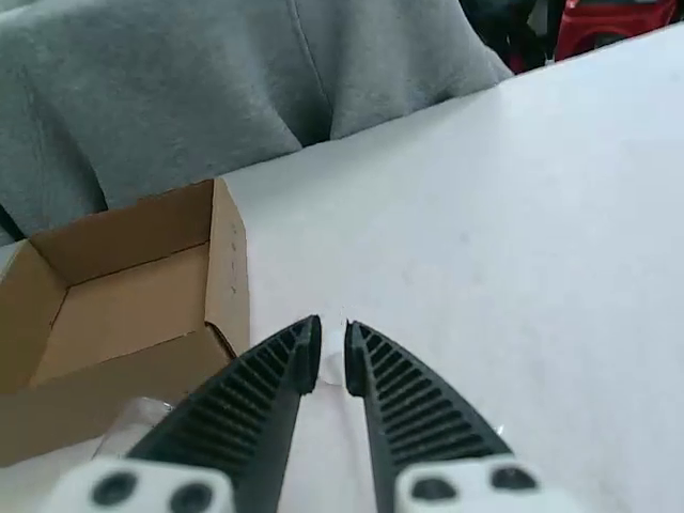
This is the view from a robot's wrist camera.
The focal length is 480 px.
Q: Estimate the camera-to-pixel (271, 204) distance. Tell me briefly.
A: Roughly 0.452 meters from the viewpoint.
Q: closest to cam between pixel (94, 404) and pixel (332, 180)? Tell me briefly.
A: Pixel (94, 404) is in front.
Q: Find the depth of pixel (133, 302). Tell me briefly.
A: It's roughly 0.410 meters from the lens.
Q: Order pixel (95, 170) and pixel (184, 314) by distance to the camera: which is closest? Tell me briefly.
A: Pixel (184, 314).
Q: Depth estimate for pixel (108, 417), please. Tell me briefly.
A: Around 0.283 meters.
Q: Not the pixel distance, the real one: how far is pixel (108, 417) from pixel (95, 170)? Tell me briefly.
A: 0.325 meters or so.
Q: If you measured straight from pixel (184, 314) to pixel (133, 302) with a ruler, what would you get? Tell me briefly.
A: Around 0.061 meters, point to point.
